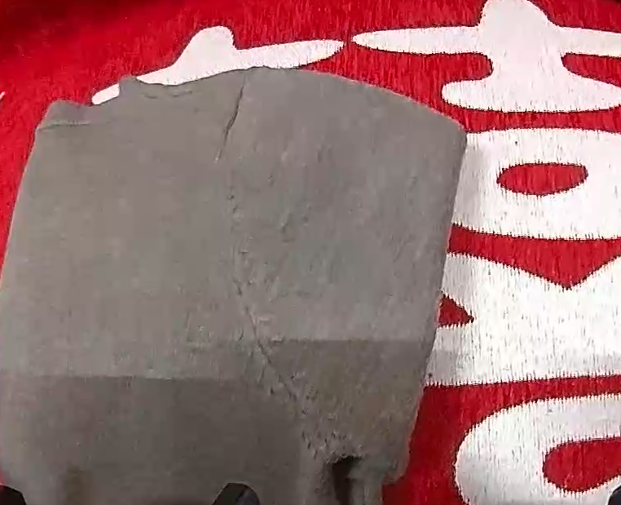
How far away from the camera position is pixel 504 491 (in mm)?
189

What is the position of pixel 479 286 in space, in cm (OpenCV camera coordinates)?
(7.7, 1.5, 22.1)

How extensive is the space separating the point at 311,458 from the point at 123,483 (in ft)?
0.30

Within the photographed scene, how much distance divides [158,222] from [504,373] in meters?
0.17

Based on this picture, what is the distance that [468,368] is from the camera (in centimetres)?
21.0

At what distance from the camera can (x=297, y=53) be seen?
304mm

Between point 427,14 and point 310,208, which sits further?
point 427,14

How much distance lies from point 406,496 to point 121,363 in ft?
0.46

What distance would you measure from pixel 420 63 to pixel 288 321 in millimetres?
176

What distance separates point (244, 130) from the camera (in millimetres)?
236

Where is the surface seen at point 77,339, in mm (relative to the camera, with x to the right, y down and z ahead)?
(-111, 35, 217)

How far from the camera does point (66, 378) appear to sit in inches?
8.37

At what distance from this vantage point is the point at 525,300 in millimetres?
213

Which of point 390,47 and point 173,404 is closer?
point 173,404

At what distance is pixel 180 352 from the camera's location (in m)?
0.20

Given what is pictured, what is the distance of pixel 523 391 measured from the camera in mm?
200

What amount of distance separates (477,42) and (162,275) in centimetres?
21.8

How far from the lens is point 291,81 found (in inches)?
9.69

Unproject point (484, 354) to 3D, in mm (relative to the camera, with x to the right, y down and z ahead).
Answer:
(76, 44, 210)

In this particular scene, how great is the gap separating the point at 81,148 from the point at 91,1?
192 millimetres
